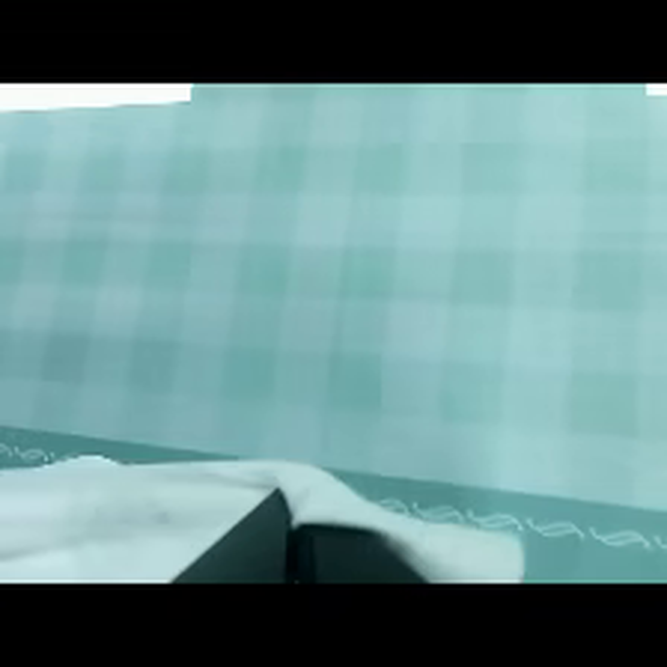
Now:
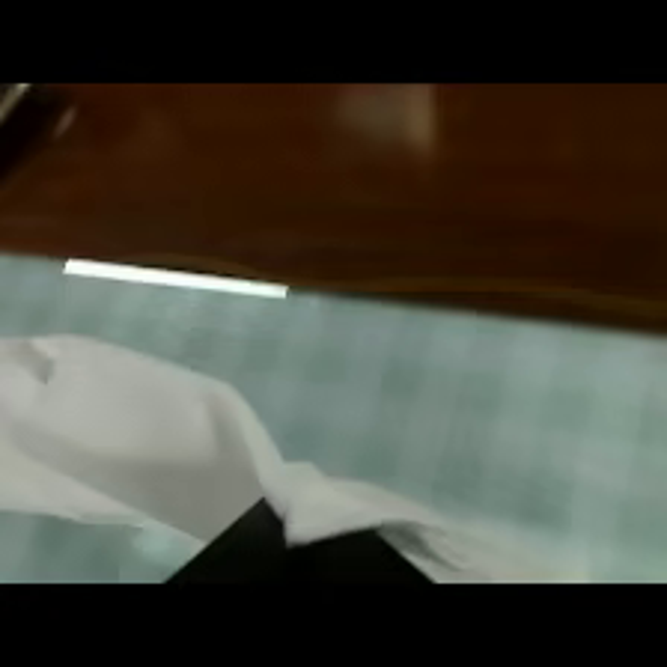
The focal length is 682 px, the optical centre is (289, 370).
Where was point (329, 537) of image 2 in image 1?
on the gripper
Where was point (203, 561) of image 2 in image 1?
on the gripper
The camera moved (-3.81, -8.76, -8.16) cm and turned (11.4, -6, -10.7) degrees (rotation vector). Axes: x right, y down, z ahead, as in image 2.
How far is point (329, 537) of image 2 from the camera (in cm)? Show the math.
In image 1: it moves with the camera, so can't triangulate
Estimated depth ≈ 15.4 cm
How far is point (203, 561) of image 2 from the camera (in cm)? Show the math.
In image 1: it moves with the camera, so can't triangulate
Estimated depth ≈ 14.0 cm
